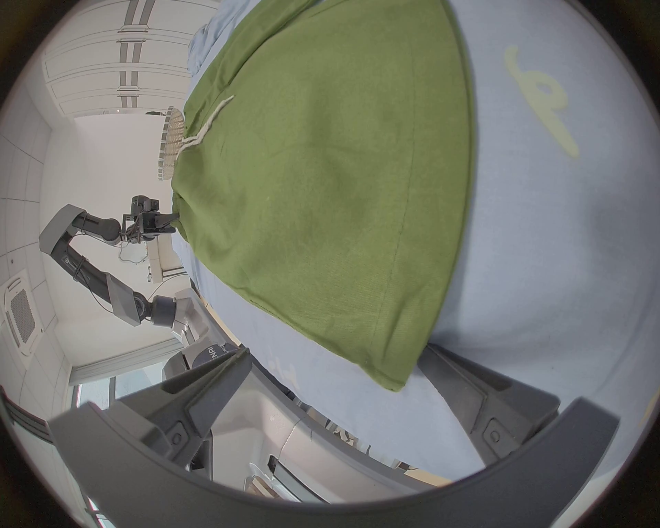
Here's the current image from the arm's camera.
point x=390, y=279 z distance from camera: 0.075 m.
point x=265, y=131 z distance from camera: 0.114 m.
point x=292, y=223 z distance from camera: 0.103 m.
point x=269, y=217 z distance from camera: 0.112 m.
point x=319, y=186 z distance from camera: 0.091 m.
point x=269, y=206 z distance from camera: 0.112 m.
